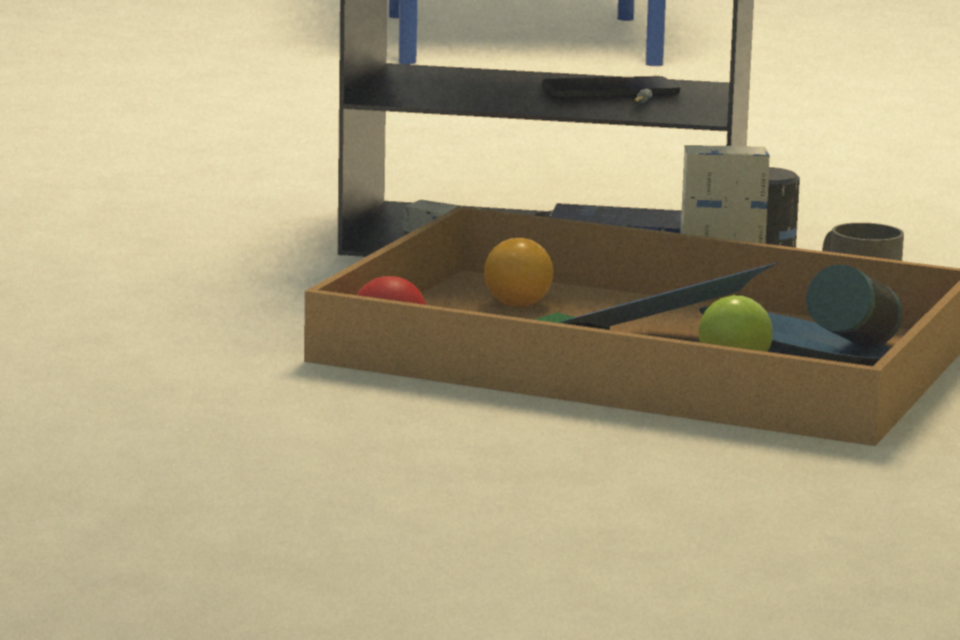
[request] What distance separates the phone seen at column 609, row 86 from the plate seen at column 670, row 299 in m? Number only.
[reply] 0.58
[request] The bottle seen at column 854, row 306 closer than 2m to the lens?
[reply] no
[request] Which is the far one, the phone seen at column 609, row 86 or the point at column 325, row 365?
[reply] phone seen at column 609, row 86
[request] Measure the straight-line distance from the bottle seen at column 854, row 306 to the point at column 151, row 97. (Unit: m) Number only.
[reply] 1.55
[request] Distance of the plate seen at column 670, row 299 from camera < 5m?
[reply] yes
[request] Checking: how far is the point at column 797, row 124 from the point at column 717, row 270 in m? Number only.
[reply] 0.96
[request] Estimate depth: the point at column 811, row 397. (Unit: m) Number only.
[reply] 2.81
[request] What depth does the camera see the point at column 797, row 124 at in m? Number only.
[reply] 4.15
